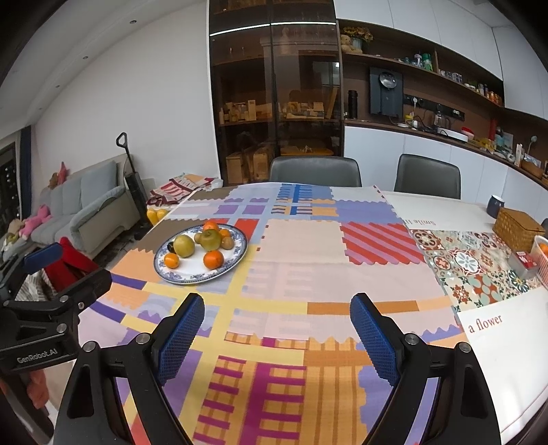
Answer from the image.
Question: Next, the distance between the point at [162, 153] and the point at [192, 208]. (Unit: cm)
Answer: 147.4 centimeters or so.

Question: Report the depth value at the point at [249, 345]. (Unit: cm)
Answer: 26.4 centimeters, roughly.

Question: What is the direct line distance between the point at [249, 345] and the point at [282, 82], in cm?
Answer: It's about 139.7 centimeters.

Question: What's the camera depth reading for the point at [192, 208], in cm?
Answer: I'd estimate 67.0 centimeters.

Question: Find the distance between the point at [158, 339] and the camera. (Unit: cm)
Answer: Its depth is about 7.3 centimeters.

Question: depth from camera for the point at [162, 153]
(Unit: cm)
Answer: Roughly 169.2 centimeters.

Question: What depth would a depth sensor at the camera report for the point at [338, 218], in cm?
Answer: Around 56.1 centimeters.

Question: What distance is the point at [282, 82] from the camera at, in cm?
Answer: Somewhere near 108.5 centimeters.

